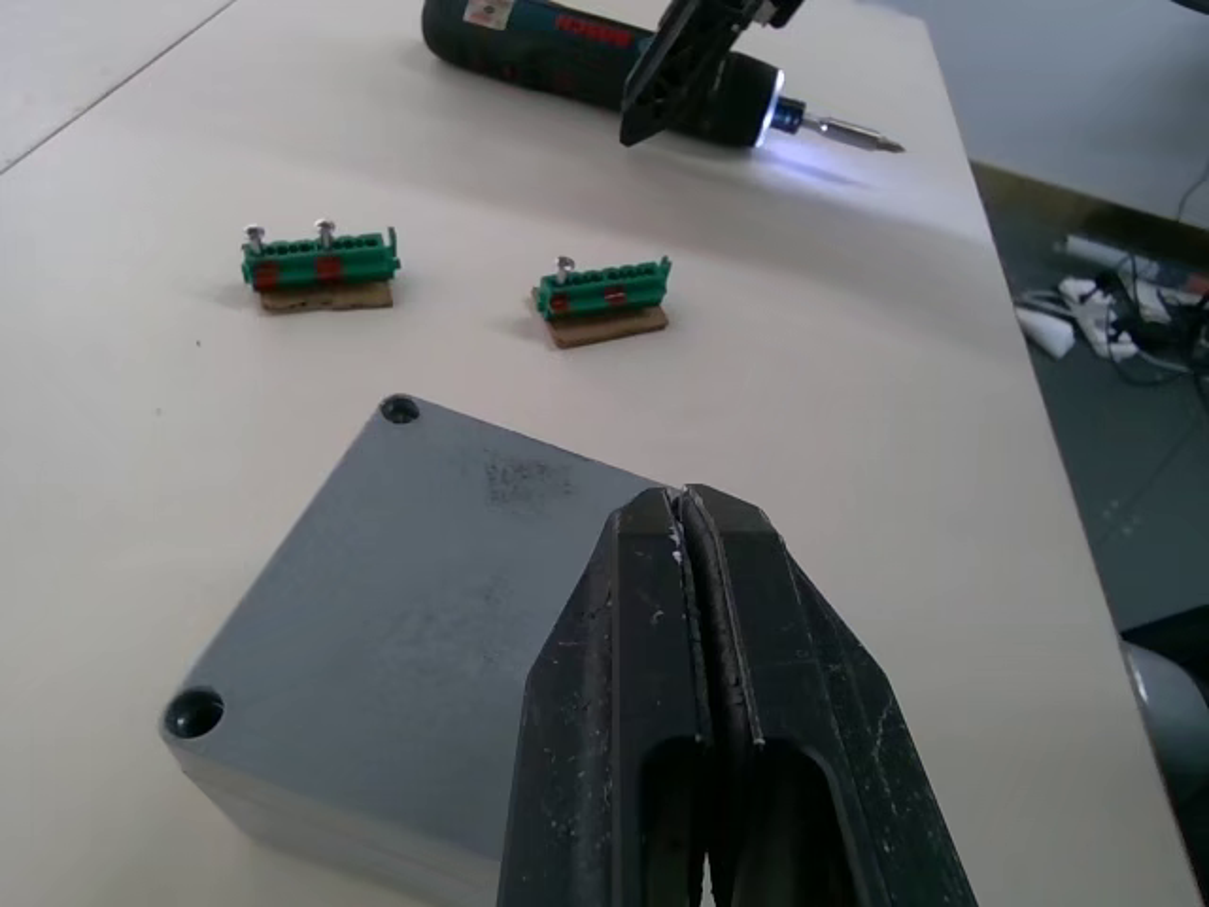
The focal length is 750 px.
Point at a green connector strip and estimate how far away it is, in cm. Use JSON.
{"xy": [628, 288], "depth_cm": 24.0}
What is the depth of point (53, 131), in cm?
26.4
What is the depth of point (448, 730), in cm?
10.6
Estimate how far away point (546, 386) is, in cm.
22.7
